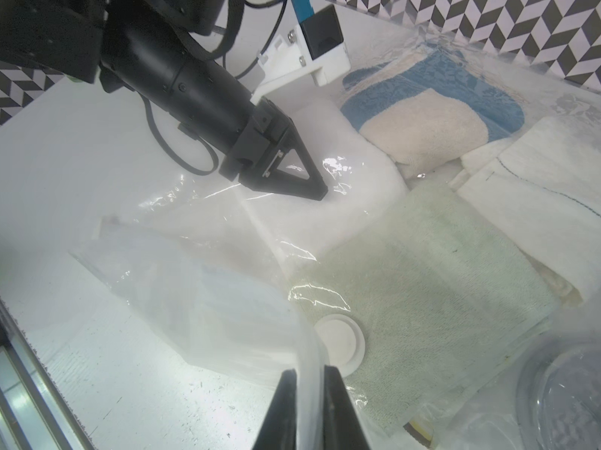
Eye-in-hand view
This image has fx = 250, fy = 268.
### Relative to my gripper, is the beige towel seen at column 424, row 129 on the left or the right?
right

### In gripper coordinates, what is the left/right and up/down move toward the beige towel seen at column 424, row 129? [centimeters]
right 16.9 cm, then up 5.2 cm

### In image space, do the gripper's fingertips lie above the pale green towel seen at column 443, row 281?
no

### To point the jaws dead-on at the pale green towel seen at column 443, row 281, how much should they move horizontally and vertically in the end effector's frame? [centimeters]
right 14.9 cm, then down 6.4 cm

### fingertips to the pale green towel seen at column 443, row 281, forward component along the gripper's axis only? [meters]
0.140 m

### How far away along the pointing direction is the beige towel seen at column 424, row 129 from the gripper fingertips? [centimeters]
27.8 cm

